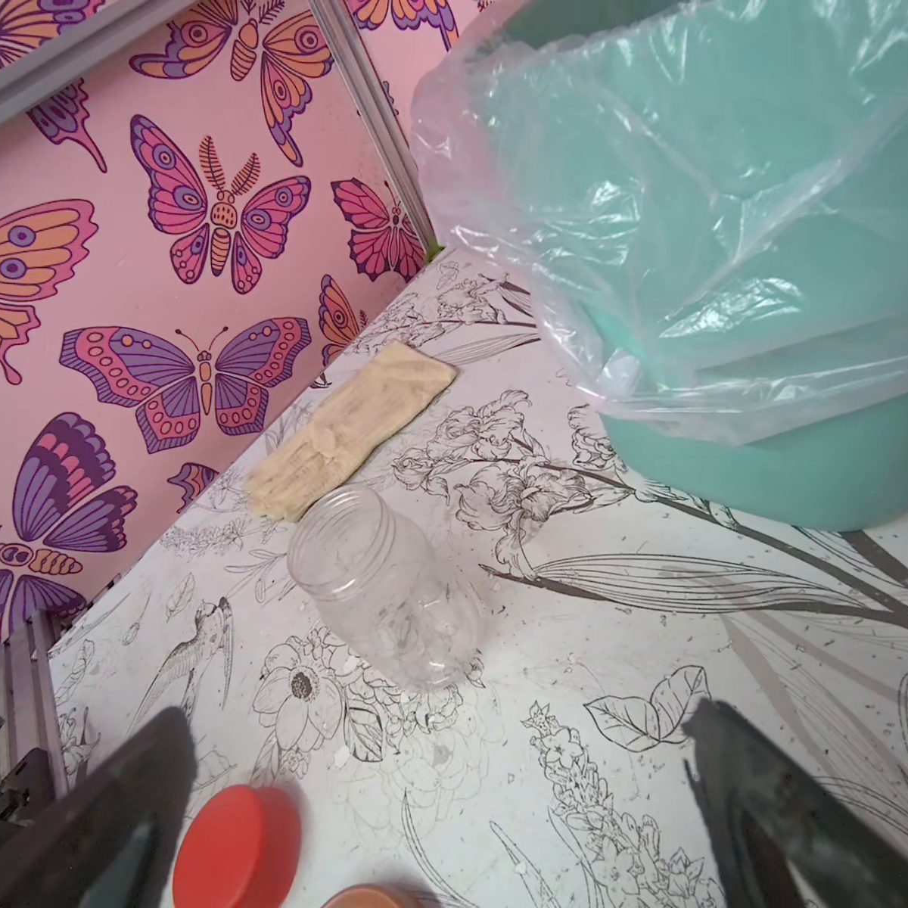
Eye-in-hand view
**Question:** Which half of the picture (right or left) would you mask so that the lid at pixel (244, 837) disappears?
**Answer:** left

**Question:** A tool is carried from the lid straight over to the jar. Does it head right or left in the picture?
**Answer:** right

